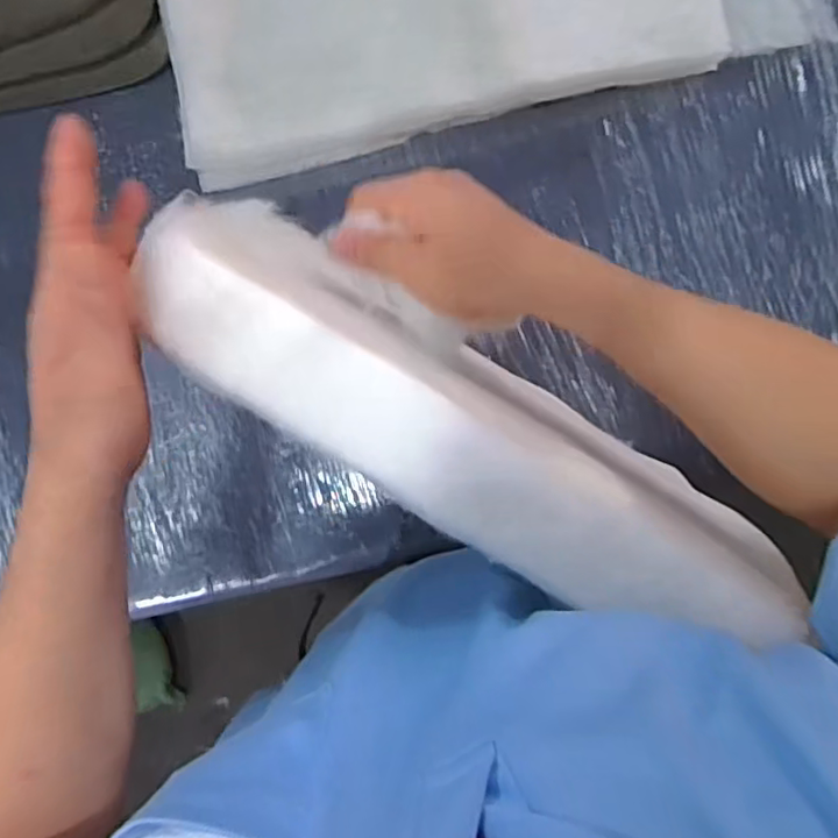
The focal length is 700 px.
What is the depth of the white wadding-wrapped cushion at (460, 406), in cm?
39.8
